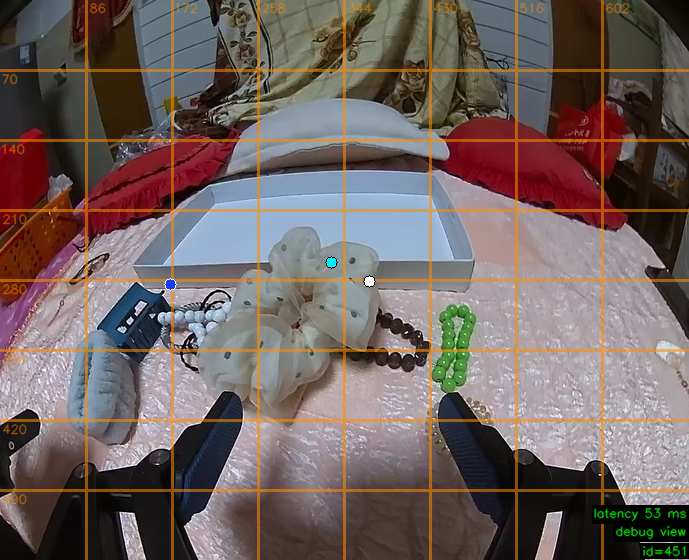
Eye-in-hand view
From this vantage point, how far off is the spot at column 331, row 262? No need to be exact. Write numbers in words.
eighteen centimetres

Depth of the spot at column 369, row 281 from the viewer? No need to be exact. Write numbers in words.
seventeen centimetres

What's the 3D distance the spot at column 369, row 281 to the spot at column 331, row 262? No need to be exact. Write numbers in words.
three centimetres

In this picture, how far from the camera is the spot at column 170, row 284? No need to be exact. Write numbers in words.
twenty-seven centimetres

